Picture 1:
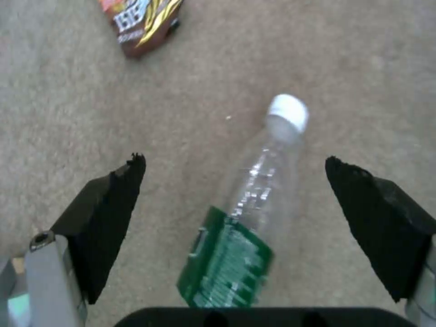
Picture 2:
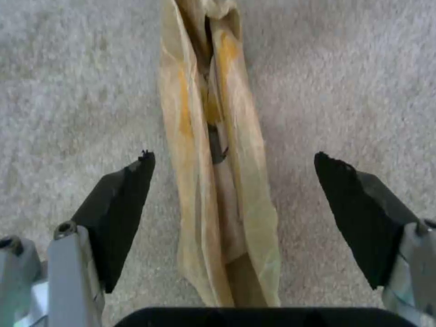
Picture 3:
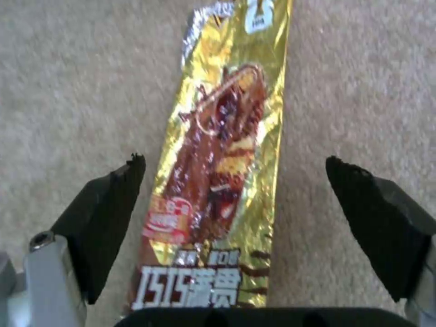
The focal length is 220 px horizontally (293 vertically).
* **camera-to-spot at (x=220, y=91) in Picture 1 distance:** 9 inches
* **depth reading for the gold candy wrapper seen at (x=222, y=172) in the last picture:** 5 inches
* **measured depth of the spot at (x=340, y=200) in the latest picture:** 4 inches
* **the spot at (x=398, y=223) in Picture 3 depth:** 3 inches
